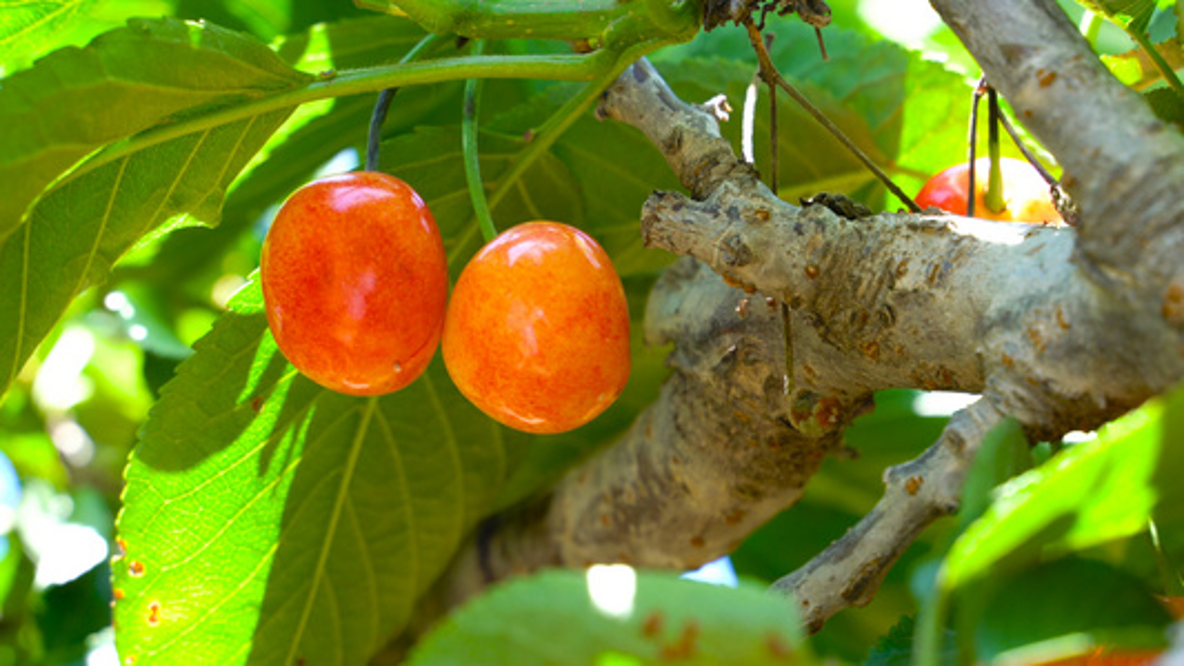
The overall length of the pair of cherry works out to 46 millimeters.
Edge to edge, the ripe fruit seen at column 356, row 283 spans 22 millimeters.
